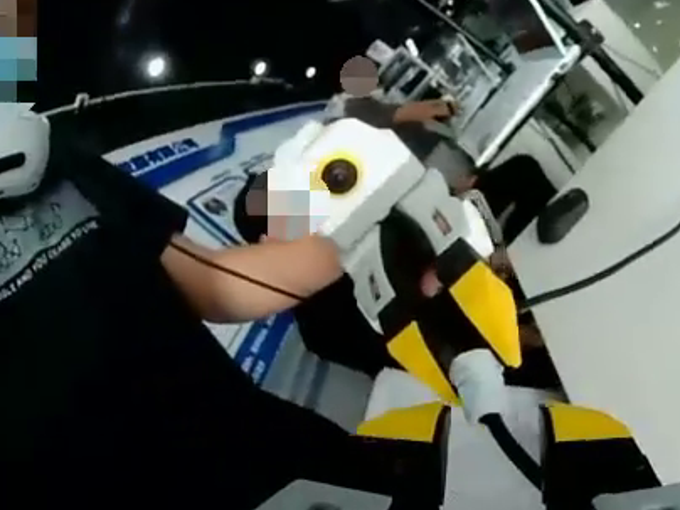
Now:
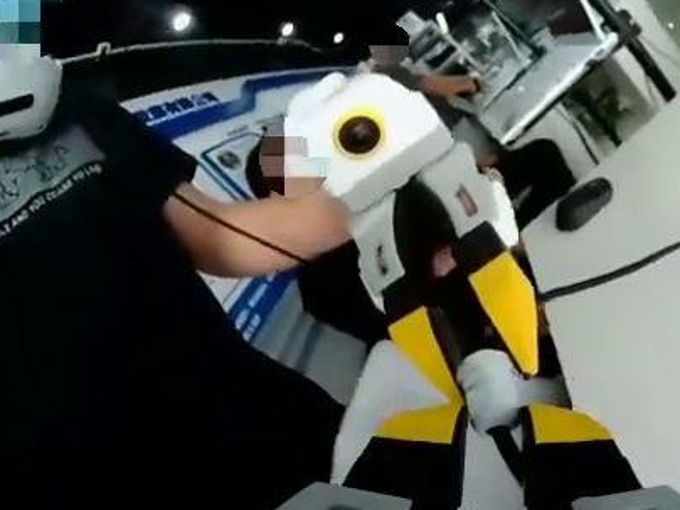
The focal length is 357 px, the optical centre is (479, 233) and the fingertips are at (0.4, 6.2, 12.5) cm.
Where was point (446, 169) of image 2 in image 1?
[421, 196]
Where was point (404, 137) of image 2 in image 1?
[380, 173]
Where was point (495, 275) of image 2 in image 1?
[472, 283]
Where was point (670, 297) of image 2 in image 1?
[652, 293]
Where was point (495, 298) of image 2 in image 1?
[475, 304]
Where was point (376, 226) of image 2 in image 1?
[365, 258]
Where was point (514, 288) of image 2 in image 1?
[491, 292]
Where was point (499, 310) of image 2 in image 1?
[479, 313]
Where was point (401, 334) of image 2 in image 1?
[398, 349]
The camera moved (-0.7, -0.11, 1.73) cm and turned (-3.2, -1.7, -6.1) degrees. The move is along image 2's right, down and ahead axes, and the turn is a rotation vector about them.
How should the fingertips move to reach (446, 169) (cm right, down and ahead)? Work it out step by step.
In image 1: (421, 196)
Lens distortion: small
With the camera's turn undone = (421, 196) rotated by (3.2, 1.7, 6.1) degrees = (437, 171)
Disparity in x = 437 − 446 = -9 px, too small to triangulate
Estimated depth ≈ 19.2 cm
Right of the camera = (x − centre x) × depth / focal length = (446 − 479) × 19.2 / 357 = -1.8 cm
Down from the camera = (y − centre y) × depth / focal length = (169 − 233) × 19.2 / 357 = -3.4 cm
From the fingertips = (right, down, depth) − fingertips = (-1.8, -3.4, 19.2) − (0.4, 6.2, 12.5) = (-2.2, -9.6, 6.7) cm
Would the fingertips close on that exact spot? no
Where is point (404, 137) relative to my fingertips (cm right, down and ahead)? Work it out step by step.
In image 1: (380, 173)
Lens distortion: small
With the camera's turn undone = (380, 173) rotated by (3.2, 1.7, 6.1) degrees = (398, 143)
Disparity in x = 398 − 404 = -6 px, too small to triangulate
Estimated depth ≈ 17.1 cm
Right of the camera ≈ -3.8 cm
Down from the camera ≈ -4.8 cm
From the fingertips = (right, down, depth) − fingertips = (-3.8, -4.8, 17.1) − (0.4, 6.2, 12.5) = (-4.2, -11.0, 4.6) cm
Would the fingertips close on that exact spot? no
